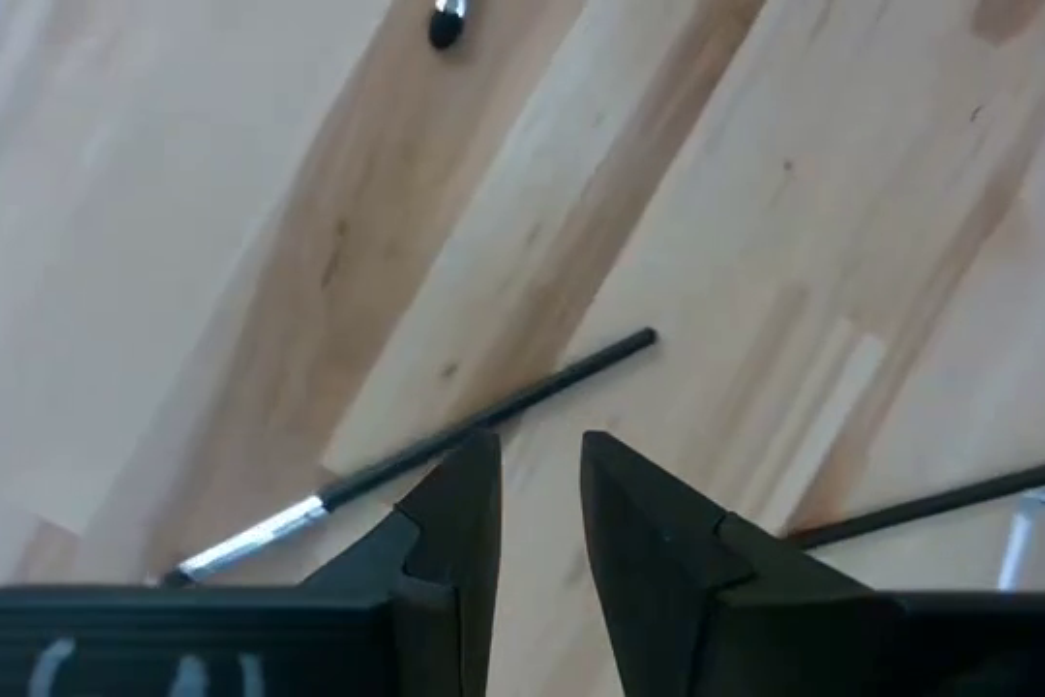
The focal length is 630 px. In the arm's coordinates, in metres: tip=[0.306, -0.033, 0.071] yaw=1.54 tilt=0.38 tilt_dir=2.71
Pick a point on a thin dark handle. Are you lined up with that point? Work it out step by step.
Thin dark handle: at (496, 415)
Spot straight below the gripper: (493, 421)
Gap right in the picture ~ 0.000 m
Gap up in the picture ~ 0.002 m
Picture right, in the arm's axes = (cos(yaw), sin(yaw)) = (cos(1.54), sin(1.54)) = (0.031, 1.000)
Picture up, in the arm's axes = (-sin(yaw), cos(yaw)) = (-1.000, 0.031)
Move = gap right * picture right + gap up * picture up = 0.000 * (0.031, 1.000) + 0.002 * (-1.000, 0.031) = (-0.002, 0.000) m
Target = tip + move = (0.306, -0.033) + (-0.002, 0.000) = (0.304, -0.033) m
Length of the move = sqrt((-0.002)**2 + 0.000**2) = 0.002 m
Lined up (within 0.02 m)? 0.002 < 0.02, so yes
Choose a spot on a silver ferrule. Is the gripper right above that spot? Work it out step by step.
Silver ferrule: at (293, 519)
Spot straight below the gripper: (493, 421)
Gap right in the picture ~ -0.056 m
Gap up in the picture ~ -0.027 m
Picture right, in the arm's axes = (cos(yaw), sin(yaw)) = (cos(1.54), sin(1.54)) = (0.031, 1.000)
Picture up, in the arm's axes = (-sin(yaw), cos(yaw)) = (-1.000, 0.031)
Move = gap right * picture right + gap up * picture up = -0.056 * (0.031, 1.000) + (-0.027) * (-1.000, 0.031) = (0.025, -0.057) m
Target = tip + move = (0.306, -0.033) + (0.025, -0.057) = (0.331, -0.090) m
Length of the move = sqrt(0.025**2 + (-0.057)**2) = 0.062 m
Lined up (within 0.02 m)? 0.062 >= 0.02, so no
